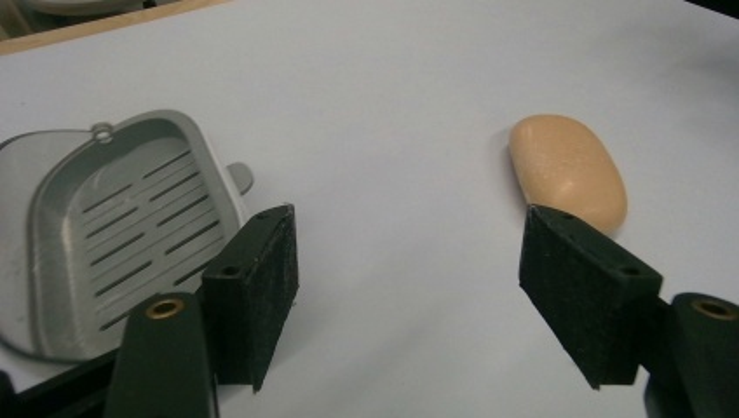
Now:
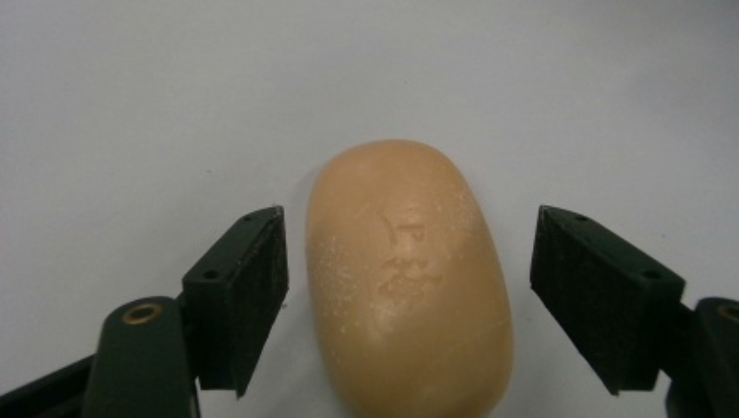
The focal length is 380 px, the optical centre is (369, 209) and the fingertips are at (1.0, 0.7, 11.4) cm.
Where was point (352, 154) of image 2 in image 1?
[529, 117]
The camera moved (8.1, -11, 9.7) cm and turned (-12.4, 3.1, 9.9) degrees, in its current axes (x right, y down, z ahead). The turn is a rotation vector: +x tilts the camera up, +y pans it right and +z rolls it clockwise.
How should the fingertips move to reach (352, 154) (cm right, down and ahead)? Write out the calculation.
Match in image 1: (529, 117)
Lens distortion: small
Without the rotation = (529, 117) rotated by (12.4, -3.1, -9.9) degrees = (492, 0)
Disparity in y = 0 − 154 = -154 px
Pixels from centre = 0 − 209 = -209 px
Depth = (focal length × move down − pixels from centre × move ahead) / disparity = (380 × (-11) − (-209) × 9.7) / (-154) = (-4180 − (-2027.3)) / (-154) = -2152.7 / (-154) = 14.0 cm
Right of the camera = (x − centre x) × depth / focal length = (352 − 369) × 14.0 / 380 = -0.6 cm
Down from the camera = (y − centre y) × depth / focal length = (154 − 209) × 14.0 / 380 = -2.0 cm
From the fingertips = (right, down, depth) − fingertips = (-0.6, -2.0, 14.0) − (1.0, 0.7, 11.4) = (-1.6, -2.7, 2.6) cm
If I closed now, would that point be between the fingertips? no
